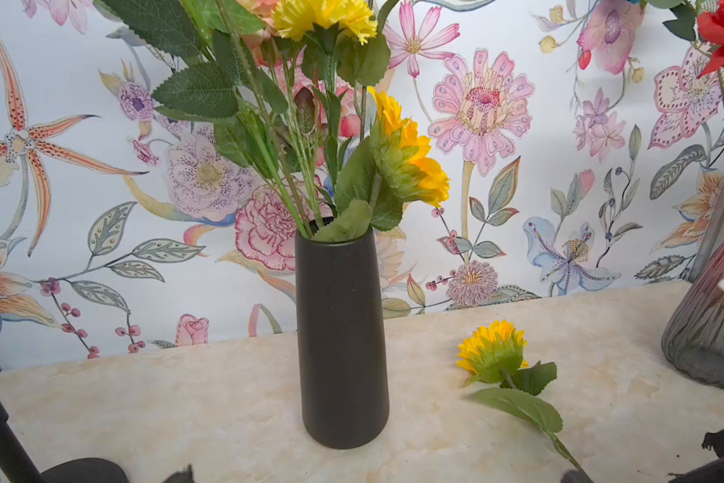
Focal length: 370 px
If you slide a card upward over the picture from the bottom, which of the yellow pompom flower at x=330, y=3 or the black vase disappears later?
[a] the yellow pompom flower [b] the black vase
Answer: a
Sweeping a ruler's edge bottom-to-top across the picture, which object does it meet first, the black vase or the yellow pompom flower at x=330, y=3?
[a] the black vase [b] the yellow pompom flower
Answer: a
